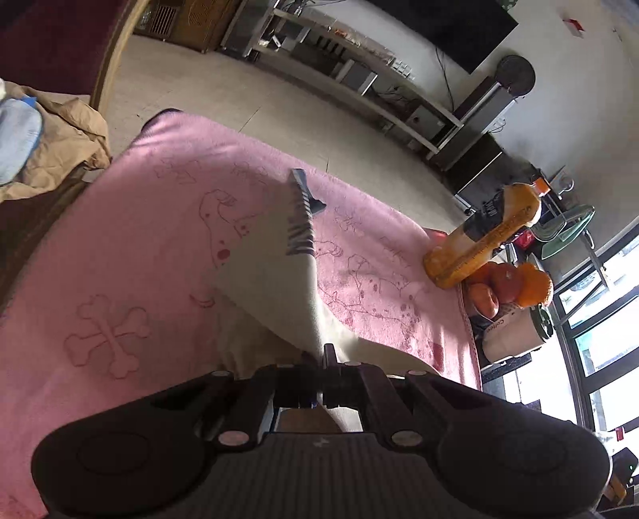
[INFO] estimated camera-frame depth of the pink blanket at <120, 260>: 27.6cm
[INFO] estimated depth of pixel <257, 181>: 45.6cm
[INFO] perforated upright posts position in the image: No perforated upright posts in view
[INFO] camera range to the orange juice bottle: 47.9cm
